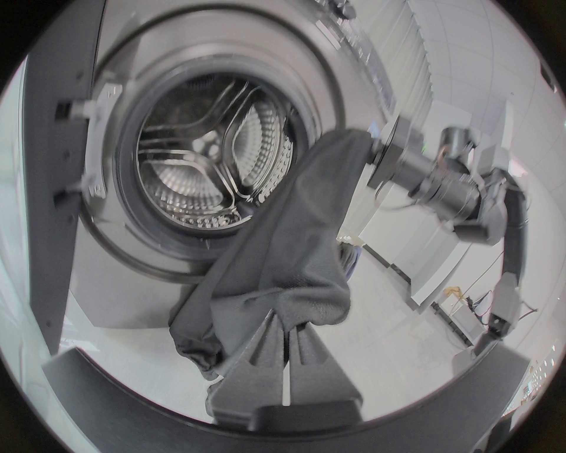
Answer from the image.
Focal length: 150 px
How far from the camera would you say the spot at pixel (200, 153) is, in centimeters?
39.1
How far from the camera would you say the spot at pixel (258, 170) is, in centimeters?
54.0
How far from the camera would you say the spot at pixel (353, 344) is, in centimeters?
58.0
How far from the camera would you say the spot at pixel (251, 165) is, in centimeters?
51.6
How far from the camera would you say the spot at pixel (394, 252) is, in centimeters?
192.5
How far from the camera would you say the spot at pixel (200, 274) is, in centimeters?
28.4
